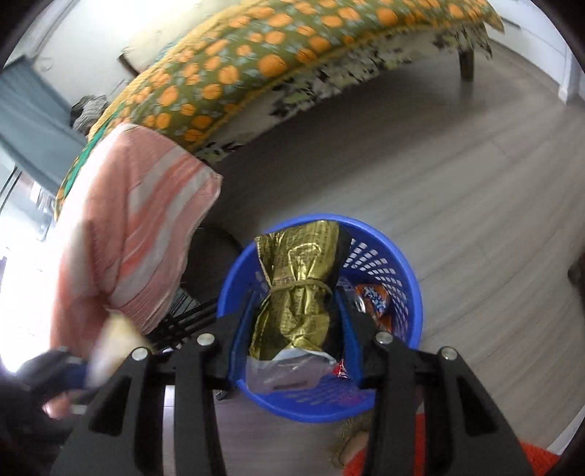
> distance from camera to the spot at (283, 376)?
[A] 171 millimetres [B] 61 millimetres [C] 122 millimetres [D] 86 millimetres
D
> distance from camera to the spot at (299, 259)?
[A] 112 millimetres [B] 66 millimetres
A
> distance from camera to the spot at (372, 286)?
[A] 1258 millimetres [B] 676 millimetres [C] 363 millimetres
C
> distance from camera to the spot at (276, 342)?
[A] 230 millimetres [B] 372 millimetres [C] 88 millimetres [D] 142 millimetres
C
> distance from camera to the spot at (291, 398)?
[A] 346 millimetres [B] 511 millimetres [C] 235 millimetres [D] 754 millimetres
C
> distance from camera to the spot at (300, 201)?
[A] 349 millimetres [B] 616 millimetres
B
